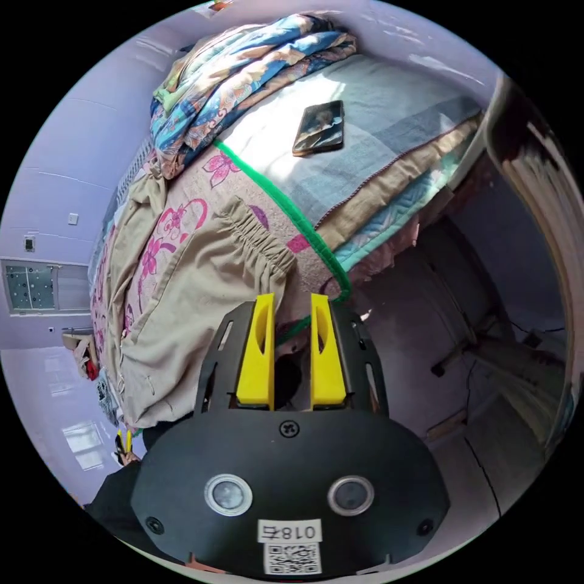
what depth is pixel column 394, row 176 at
roughly 16 cm
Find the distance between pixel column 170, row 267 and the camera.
roughly 25 cm
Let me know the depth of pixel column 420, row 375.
roughly 55 cm
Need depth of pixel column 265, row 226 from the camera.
roughly 21 cm
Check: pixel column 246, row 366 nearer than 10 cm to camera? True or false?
true
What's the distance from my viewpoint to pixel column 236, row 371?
roughly 7 cm
